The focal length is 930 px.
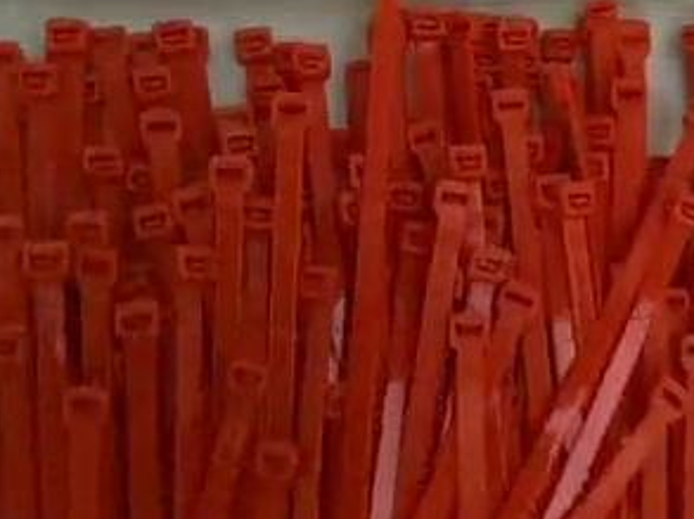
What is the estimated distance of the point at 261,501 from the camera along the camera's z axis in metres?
0.211

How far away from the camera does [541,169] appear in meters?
0.230

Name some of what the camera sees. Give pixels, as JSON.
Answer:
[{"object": "tie heads", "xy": [311, 389]}]

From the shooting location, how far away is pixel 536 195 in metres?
0.222

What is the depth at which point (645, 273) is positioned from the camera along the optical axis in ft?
0.724

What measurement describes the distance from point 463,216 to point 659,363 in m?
0.062

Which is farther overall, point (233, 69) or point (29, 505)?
point (233, 69)

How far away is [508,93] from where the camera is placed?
0.228m

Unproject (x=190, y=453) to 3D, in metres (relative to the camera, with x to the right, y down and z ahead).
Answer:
(-0.034, 0.043, 0.212)

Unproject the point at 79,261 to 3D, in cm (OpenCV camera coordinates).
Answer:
(-5.7, 0.0, 21.3)

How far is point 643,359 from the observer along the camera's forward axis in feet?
0.726

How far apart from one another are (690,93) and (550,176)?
0.058 metres

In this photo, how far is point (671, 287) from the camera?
22.8 cm

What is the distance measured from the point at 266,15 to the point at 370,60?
0.095ft

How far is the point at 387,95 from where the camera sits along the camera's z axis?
8.73 inches

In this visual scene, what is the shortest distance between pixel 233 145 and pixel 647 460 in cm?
12.5

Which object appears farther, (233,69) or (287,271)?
(233,69)
